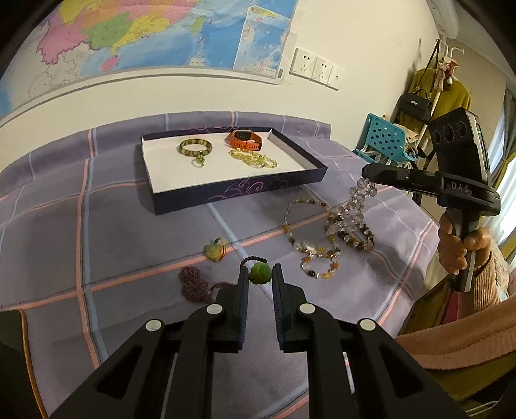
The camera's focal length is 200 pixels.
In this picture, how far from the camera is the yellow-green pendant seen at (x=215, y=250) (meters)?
0.195 meters

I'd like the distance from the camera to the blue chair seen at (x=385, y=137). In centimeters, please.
75.4 centimeters

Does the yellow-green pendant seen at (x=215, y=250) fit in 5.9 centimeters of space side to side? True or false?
True

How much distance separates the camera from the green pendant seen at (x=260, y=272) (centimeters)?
12.3 centimeters

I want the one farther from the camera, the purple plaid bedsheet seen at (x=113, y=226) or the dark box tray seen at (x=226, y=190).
The dark box tray

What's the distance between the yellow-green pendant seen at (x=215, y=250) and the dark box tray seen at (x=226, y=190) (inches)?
3.4 inches

